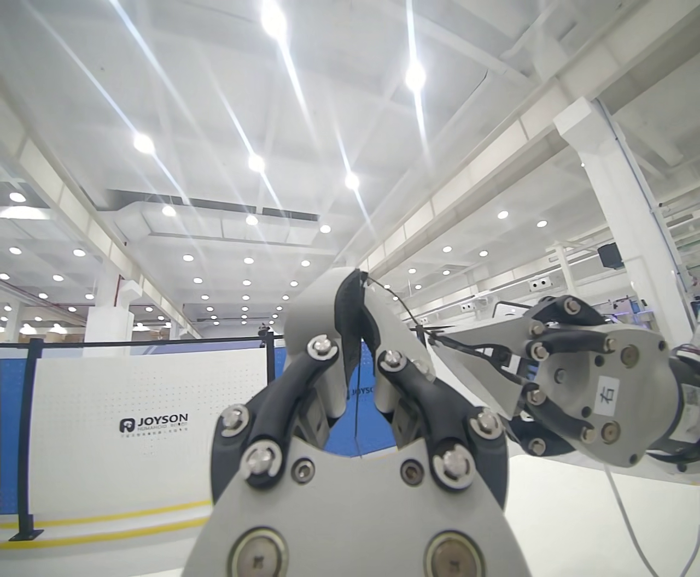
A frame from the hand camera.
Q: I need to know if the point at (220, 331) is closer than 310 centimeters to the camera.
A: no
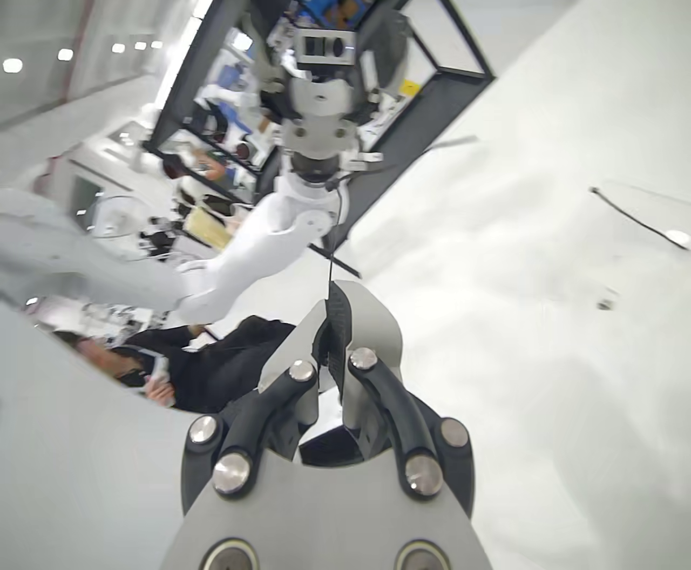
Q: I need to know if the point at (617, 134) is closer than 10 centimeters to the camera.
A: no
